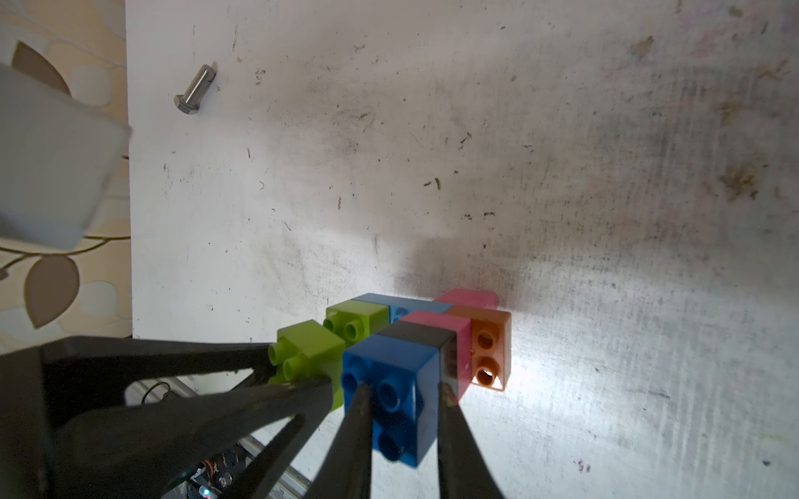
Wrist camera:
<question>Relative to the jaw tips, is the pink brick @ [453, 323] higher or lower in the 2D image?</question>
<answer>higher</answer>
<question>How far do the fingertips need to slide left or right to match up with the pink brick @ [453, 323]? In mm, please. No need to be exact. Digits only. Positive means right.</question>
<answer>22</answer>
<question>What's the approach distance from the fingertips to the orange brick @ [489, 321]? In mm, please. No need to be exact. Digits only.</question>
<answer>46</answer>
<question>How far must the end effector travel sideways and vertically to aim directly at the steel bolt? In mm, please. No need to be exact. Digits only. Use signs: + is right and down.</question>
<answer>-280, -81</answer>
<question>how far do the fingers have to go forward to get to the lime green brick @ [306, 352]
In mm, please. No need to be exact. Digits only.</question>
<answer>35</answer>
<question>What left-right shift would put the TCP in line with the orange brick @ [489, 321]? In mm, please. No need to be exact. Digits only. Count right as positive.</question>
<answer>40</answer>
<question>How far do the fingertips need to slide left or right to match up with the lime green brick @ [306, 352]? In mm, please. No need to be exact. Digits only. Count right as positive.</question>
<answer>-49</answer>
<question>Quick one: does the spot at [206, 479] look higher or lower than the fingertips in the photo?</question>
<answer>lower</answer>
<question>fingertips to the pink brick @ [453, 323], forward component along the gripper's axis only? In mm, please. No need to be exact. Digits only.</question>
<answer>40</answer>
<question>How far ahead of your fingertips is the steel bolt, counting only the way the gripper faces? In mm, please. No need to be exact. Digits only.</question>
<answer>325</answer>
